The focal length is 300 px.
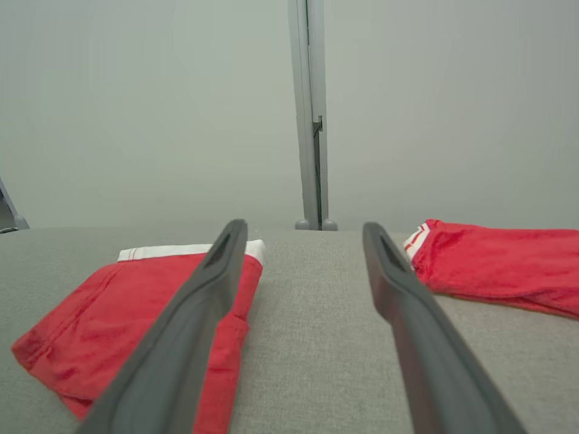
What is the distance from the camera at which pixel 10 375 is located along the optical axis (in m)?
0.257

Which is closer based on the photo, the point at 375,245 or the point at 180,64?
the point at 375,245

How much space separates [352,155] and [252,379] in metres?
0.550

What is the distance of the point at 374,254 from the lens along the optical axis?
89 millimetres

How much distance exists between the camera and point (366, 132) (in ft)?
2.123

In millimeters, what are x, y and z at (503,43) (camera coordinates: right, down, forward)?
(402, -328, 515)

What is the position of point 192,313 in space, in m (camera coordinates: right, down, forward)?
(-0.023, 0.023, 0.072)

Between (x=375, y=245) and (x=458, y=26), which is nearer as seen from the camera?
(x=375, y=245)

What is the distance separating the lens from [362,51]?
22.80 inches

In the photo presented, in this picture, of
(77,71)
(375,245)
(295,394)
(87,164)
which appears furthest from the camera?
(87,164)

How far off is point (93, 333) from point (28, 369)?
1.67 inches

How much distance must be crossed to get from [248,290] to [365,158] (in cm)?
50.9

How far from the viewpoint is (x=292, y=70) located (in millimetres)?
625

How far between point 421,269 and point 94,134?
0.875 meters

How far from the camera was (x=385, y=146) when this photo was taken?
2.133 feet

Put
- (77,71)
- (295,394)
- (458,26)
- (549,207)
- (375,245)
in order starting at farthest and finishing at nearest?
1. (77,71)
2. (549,207)
3. (458,26)
4. (295,394)
5. (375,245)

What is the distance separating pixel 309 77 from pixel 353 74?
9.3cm

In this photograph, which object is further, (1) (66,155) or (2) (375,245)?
(1) (66,155)

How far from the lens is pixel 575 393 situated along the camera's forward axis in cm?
19.4

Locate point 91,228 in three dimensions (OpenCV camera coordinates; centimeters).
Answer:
(-37.0, 2.1, 56.9)

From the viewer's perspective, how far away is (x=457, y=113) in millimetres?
586

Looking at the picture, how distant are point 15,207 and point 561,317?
139.4 centimetres

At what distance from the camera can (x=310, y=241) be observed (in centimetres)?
43.6
